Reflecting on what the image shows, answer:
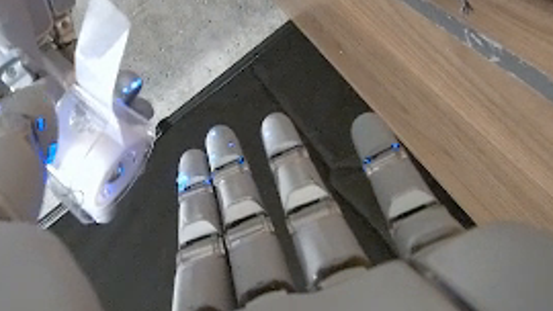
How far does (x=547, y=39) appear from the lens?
27.3 cm

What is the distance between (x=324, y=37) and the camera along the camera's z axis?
2.396 feet

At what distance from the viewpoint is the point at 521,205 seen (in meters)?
0.409

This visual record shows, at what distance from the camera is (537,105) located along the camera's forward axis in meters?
0.313

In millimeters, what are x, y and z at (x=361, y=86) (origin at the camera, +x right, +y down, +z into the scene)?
(113, -87, 686)

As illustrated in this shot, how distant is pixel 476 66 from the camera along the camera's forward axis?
0.358 m

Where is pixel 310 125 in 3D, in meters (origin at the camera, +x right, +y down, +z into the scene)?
(0.048, -0.043, 0.779)

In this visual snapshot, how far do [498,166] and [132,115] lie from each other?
31.1 centimetres

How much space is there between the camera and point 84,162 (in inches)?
8.33

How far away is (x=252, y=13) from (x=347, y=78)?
32.7cm

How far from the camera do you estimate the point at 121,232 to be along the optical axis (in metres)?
0.816

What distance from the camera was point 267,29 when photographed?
0.993 m

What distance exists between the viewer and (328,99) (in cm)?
79.8

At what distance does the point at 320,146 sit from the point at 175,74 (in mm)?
395

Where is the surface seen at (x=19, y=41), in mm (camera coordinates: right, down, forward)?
(-122, -50, 200)
